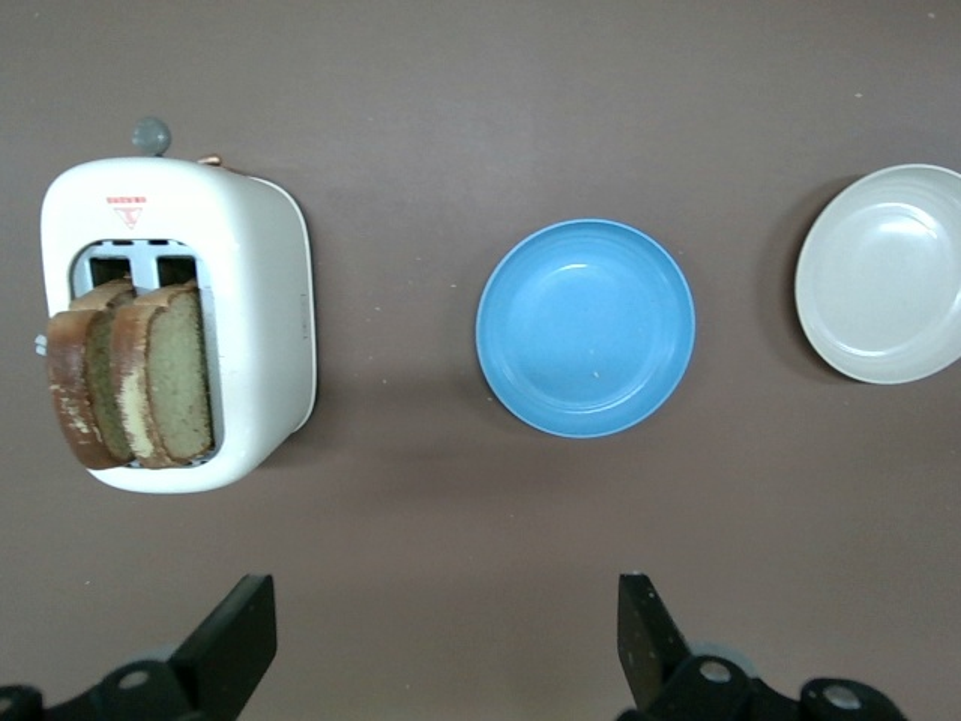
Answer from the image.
What's the z-distance of the beige plate at 886,274 from the camera (m)? Just the number.
0.536
Compare the depth of the blue plate at 584,328 and the white toaster. Which is farther?
blue plate
the blue plate at 584,328, width
Measure in m. Just the number.
0.200
Length of the straight line joining the white toaster at 263,346 and the blue plate at 584,328 (m)? Just the number.
0.284
